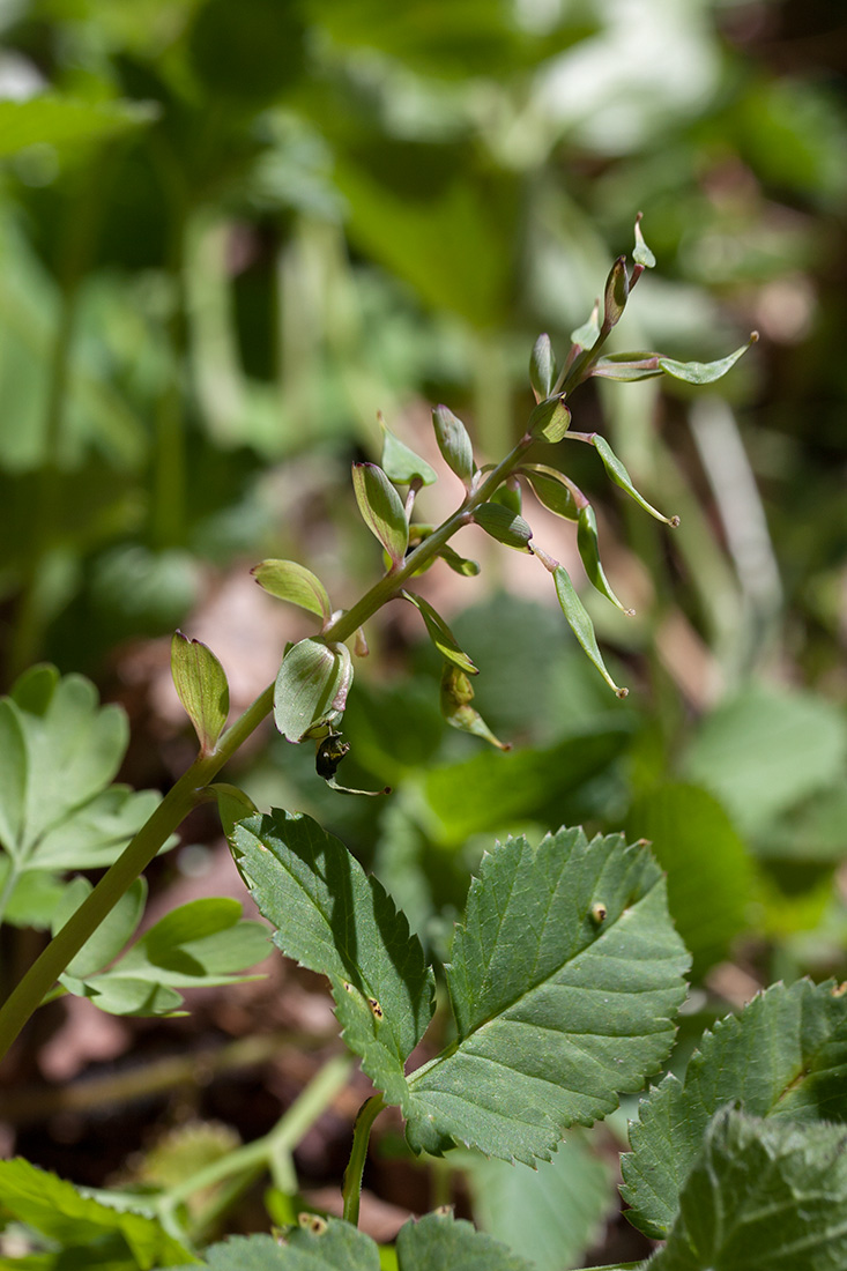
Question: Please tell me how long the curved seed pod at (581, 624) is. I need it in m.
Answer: 0.018 meters

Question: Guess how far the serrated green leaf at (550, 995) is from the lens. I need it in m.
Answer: 0.223 meters

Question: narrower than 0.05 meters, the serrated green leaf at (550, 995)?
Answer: yes

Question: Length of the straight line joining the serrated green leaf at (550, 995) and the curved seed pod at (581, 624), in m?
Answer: 0.057 meters

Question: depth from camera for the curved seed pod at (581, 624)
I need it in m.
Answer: 0.203 meters

